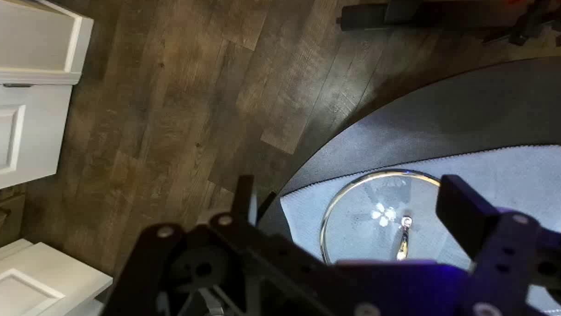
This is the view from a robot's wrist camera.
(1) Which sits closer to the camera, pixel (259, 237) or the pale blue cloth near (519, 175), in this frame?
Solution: pixel (259, 237)
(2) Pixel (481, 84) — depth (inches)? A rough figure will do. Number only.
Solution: 19
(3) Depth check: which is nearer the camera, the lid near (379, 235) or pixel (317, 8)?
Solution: lid near (379, 235)
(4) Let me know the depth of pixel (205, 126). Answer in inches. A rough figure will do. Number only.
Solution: 59
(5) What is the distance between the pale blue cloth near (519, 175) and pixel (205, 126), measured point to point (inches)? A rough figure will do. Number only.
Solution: 48
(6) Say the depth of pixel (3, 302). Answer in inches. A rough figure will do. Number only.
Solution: 56
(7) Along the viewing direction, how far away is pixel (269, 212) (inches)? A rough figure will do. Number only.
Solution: 24
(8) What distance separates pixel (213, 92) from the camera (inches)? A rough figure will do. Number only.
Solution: 58
